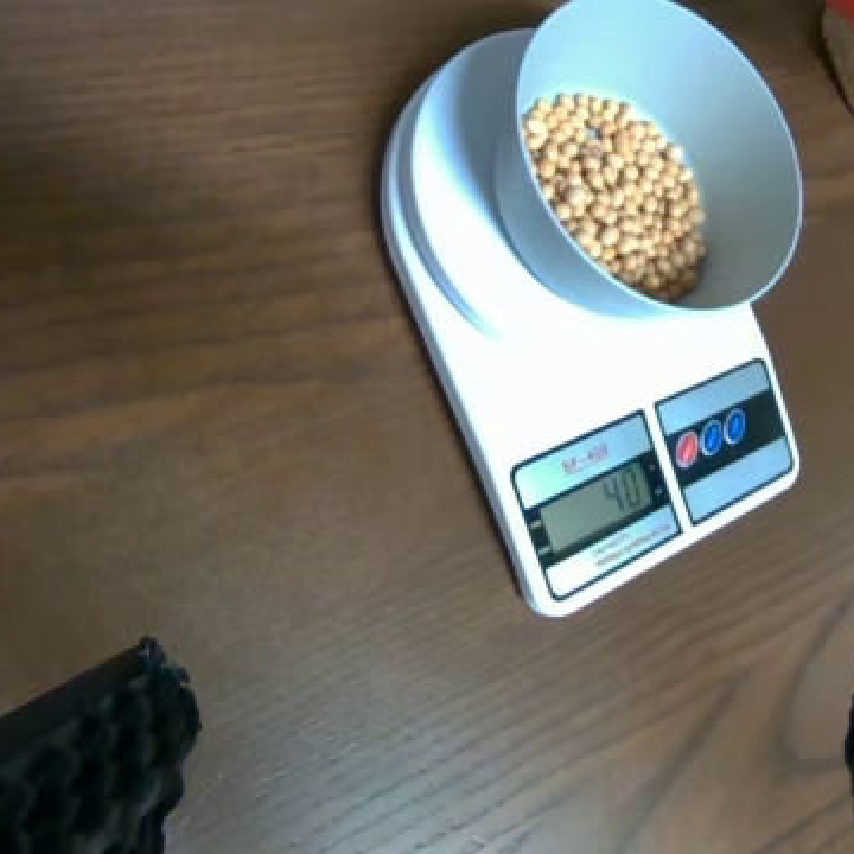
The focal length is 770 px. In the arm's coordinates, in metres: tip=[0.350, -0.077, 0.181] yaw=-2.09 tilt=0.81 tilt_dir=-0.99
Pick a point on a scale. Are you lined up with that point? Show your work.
Scale: at (625, 425)
Going straight down, the gripper lands at: (279, 647)
Gap right in the picture ≈ 0.125 m
Gap up in the picture ≈ 0.089 m
Picture right, in the arm's axes = (cos(yaw), sin(yaw)) = (cos(-2.09), sin(-2.09)) = (-0.496, -0.868)
Picture up, in the arm's axes = (-sin(yaw), cos(yaw)) = (0.868, -0.496)
Move = gap right × picture right + gap up × picture up = 0.125 × (-0.496, -0.868) + 0.089 × (0.868, -0.496) = (0.015, -0.153) m
New position = tip + move = (0.350, -0.077) + (0.015, -0.153) = (0.365, -0.230) m
Length of the move = √(0.015² + (-0.153)²) = 0.154 m
Lined up (within 0.02 m)? 0.154 ≥ 0.02, so no
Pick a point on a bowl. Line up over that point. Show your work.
Bowl: at (629, 51)
Going straight down, the gripper lands at: (279, 647)
Gap right in the picture ≈ 0.099 m
Gap up in the picture ≈ 0.225 m
Picture right, in the arm's axes = (cos(yaw), sin(yaw)) = (cos(-2.09), sin(-2.09)) = (-0.496, -0.868)
Picture up, in the arm's axes = (-sin(yaw), cos(yaw)) = (0.868, -0.496)
Move = gap right × picture right + gap up × picture up = 0.099 × (-0.496, -0.868) + 0.225 × (0.868, -0.496) = (0.146, -0.198) m
New position = tip + move = (0.350, -0.077) + (0.146, -0.198) = (0.496, -0.275) m
Length of the move = √(0.146² + (-0.198)²) = 0.246 m
Already lined up (within 0.02 m)? 0.246 ≥ 0.02, so no
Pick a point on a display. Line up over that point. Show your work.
Display: at (613, 496)
Going straight down, the gripper lands at: (279, 647)
Gap right in the picture ≈ 0.122 m
Gap up in the picture ≈ 0.059 m
Picture right, in the arm's axes = (cos(yaw), sin(yaw)) = (cos(-2.09), sin(-2.09)) = (-0.496, -0.868)
Picture up, in the arm's axes = (-sin(yaw), cos(yaw)) = (0.868, -0.496)
Move = gap right × picture right + gap up × picture up = 0.122 × (-0.496, -0.868) + 0.059 × (0.868, -0.496) = (-0.009, -0.135) m
New position = tip + move = (0.350, -0.077) + (-0.009, -0.135) = (0.341, -0.212) m
Length of the move = √((-0.009)² + (-0.135)²) = 0.135 m
Already lined up (within 0.02 m)? 0.135 ≥ 0.02, so no
